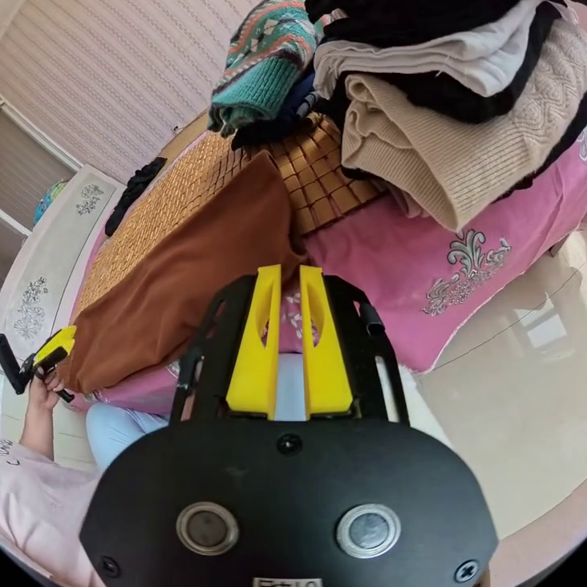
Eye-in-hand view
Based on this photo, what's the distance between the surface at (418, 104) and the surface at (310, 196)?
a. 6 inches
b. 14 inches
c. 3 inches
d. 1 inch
a. 6 inches
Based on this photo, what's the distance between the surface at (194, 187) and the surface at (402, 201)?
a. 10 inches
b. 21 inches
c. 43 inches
b. 21 inches
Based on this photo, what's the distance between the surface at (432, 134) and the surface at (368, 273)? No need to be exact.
5 inches
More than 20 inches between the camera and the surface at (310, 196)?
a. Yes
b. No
b. No
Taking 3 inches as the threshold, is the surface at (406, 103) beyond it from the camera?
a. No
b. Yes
b. Yes
